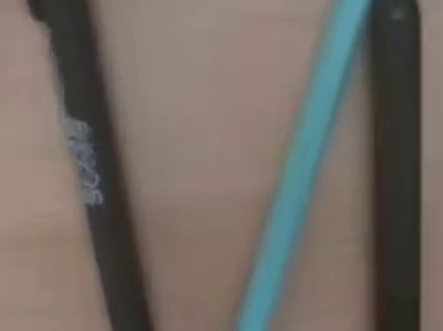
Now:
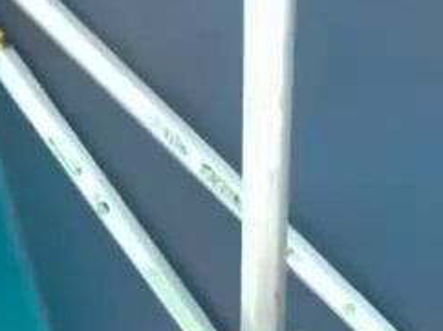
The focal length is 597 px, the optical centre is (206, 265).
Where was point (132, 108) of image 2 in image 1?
out of view
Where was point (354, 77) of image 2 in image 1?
out of view
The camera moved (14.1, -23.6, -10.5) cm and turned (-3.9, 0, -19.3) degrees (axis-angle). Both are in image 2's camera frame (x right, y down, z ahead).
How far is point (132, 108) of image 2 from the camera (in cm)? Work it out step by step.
Match in image 1: out of view, so can't triangulate
Depth ≈ 13.7 cm
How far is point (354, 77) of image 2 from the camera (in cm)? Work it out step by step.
Match in image 1: out of view, so can't triangulate
Depth ≈ 13.1 cm
